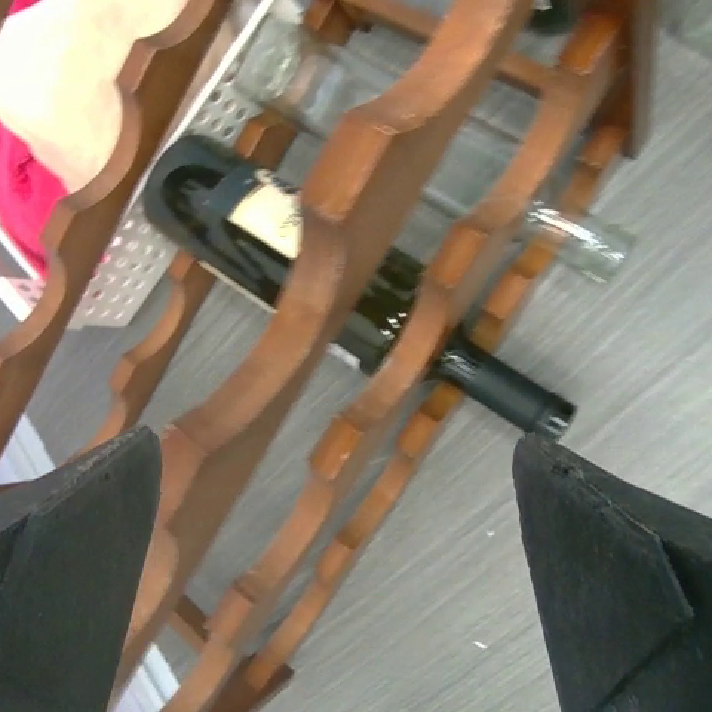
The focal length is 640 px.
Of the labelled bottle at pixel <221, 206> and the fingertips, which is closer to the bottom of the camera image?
The fingertips are nearer the bottom of the camera image than the labelled bottle at pixel <221, 206>.
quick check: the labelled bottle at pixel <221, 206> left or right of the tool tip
For the labelled bottle at pixel <221, 206>, it's left.
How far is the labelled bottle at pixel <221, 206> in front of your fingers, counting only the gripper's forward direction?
234 millimeters ahead.
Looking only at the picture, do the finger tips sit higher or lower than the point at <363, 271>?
The finger tips are lower in the picture.
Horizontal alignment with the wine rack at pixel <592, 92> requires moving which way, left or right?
Right!
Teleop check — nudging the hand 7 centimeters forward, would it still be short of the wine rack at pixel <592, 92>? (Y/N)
Y
